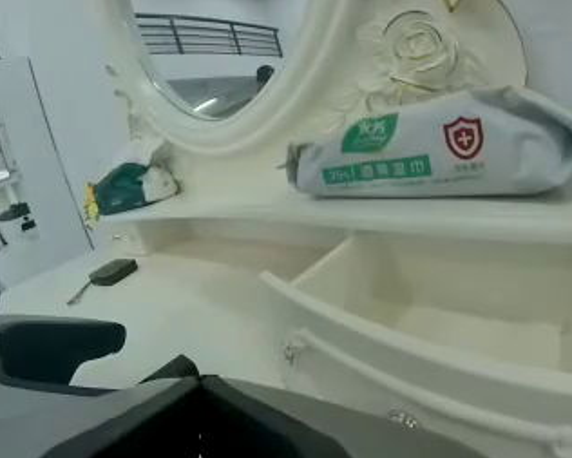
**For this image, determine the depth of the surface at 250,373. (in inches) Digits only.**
6.8

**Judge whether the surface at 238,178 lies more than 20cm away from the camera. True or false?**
true

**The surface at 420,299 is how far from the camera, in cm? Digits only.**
19.0

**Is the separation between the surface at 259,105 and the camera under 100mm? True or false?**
false

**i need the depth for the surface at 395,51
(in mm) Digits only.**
211

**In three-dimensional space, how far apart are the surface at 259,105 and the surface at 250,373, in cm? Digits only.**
28.5

